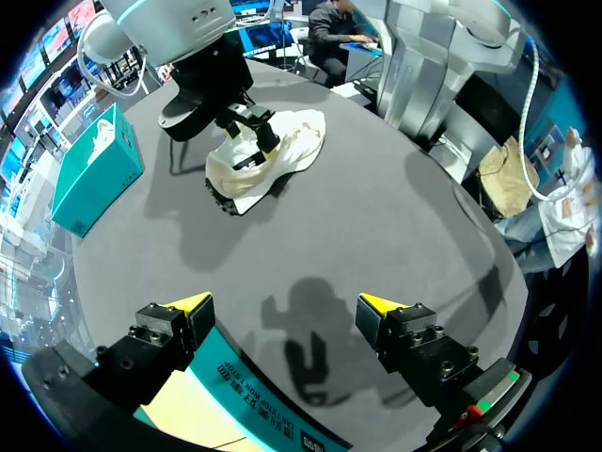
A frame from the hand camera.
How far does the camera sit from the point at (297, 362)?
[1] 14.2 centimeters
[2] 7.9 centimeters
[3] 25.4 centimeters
[3]
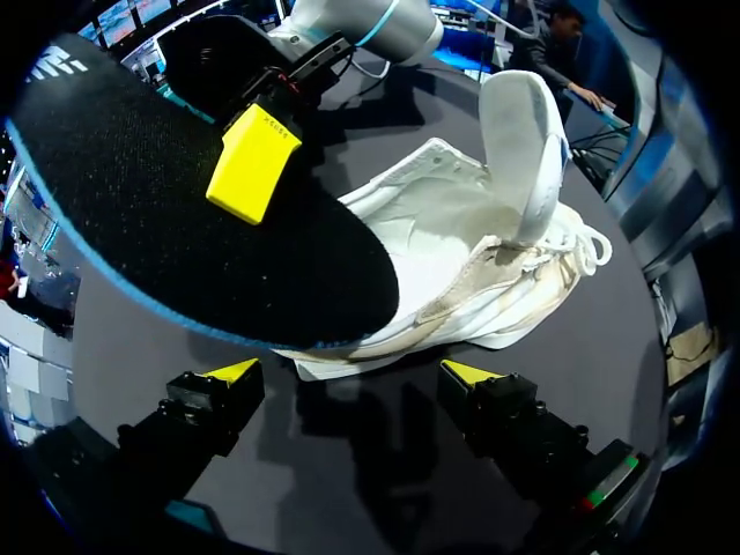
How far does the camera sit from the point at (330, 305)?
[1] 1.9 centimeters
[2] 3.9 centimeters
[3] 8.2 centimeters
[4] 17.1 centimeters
[3]
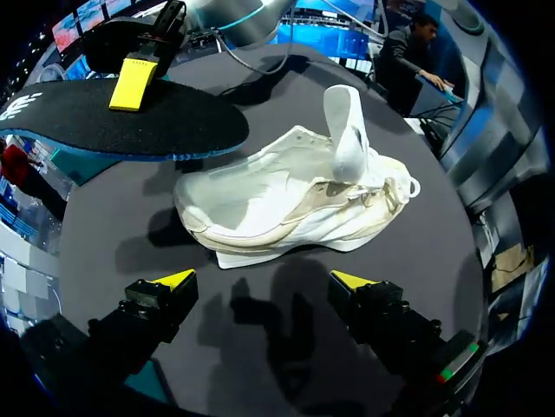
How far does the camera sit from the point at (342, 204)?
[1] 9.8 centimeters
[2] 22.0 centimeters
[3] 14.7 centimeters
[3]
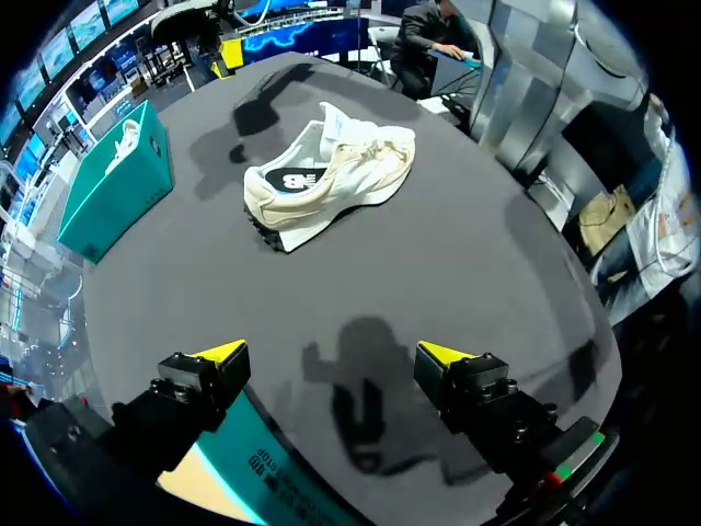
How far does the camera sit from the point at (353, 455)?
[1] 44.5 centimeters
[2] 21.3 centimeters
[2]
